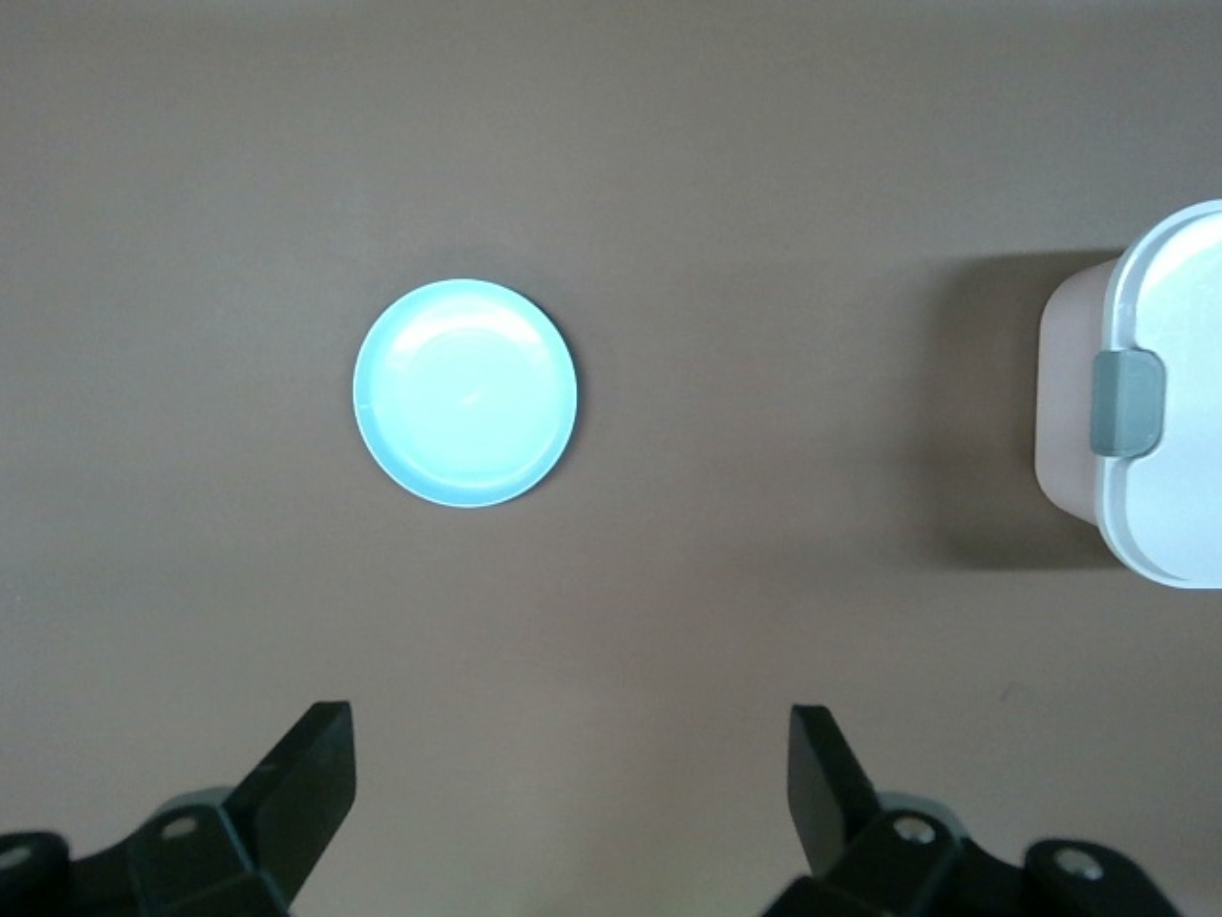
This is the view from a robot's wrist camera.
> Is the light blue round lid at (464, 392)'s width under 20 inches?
Yes
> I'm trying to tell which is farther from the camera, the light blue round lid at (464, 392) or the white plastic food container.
light blue round lid
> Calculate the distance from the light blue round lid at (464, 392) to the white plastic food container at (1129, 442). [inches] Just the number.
18.6
